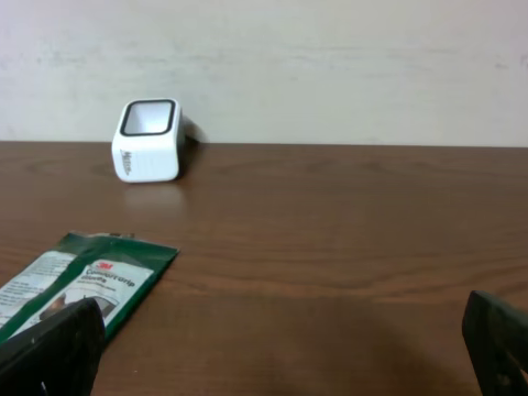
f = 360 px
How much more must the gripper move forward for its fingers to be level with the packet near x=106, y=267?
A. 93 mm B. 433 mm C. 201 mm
C.
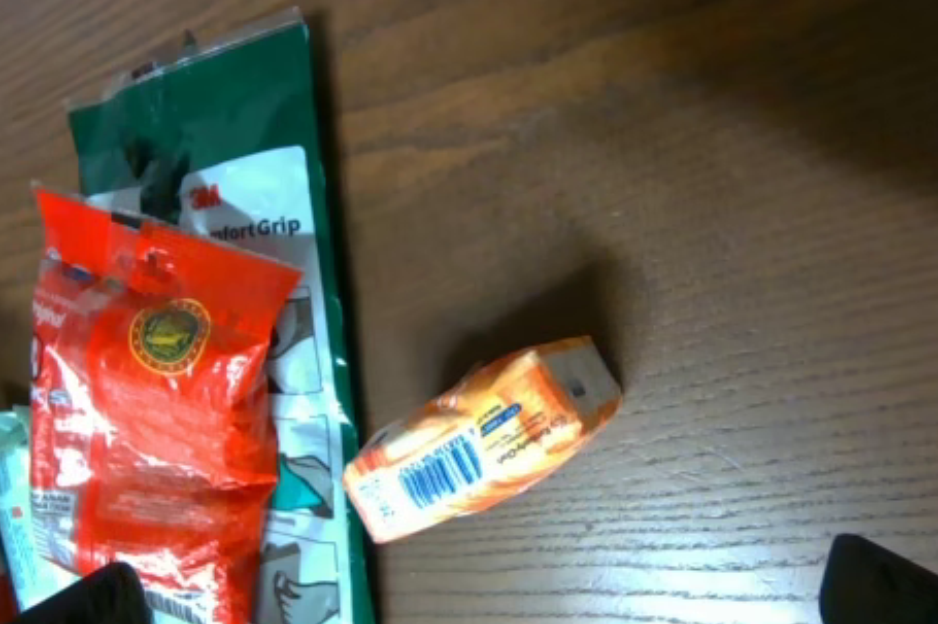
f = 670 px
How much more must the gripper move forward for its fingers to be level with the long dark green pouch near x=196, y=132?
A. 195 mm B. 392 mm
A.
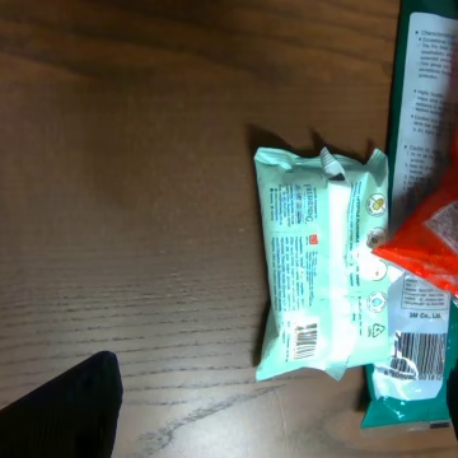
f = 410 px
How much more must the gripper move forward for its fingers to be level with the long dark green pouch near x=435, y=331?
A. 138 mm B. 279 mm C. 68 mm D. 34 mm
A.
